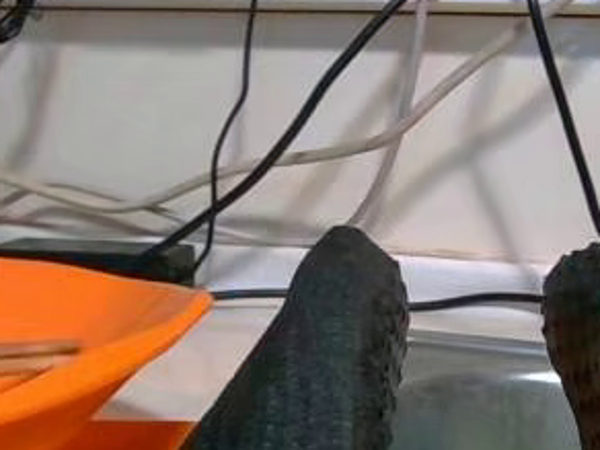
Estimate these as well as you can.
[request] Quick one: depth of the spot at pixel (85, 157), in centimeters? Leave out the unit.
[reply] 64.5
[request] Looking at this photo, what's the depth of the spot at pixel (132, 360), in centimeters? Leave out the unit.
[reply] 20.5
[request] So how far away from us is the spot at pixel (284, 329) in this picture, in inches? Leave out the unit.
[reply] 3.1
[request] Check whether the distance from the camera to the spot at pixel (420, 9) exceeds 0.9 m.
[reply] no
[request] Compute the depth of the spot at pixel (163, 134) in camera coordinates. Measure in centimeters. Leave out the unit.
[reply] 62.0
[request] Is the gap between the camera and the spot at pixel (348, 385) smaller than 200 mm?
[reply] yes
